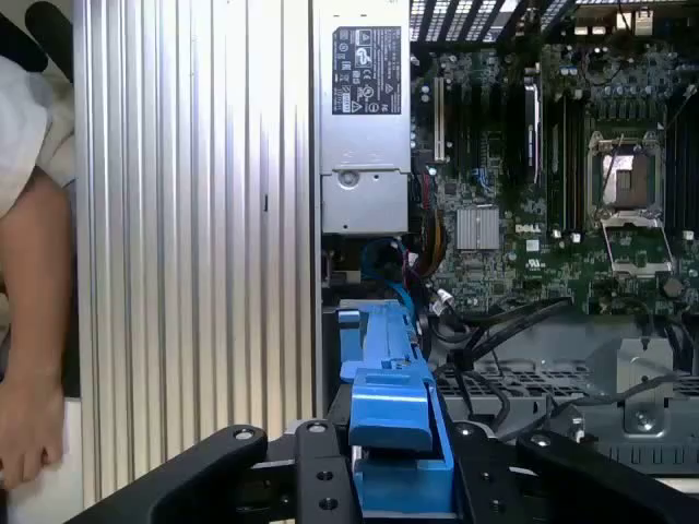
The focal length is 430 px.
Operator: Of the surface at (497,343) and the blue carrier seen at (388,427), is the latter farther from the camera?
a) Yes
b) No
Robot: b)
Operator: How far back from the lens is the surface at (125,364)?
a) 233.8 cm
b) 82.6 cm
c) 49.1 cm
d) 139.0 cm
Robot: c)
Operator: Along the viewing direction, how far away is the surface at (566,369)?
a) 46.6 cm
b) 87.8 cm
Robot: a)
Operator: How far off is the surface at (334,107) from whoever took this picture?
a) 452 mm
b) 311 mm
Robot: b)
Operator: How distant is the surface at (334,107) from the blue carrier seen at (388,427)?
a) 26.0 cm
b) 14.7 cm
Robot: a)
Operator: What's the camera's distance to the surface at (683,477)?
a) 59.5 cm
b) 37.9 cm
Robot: b)
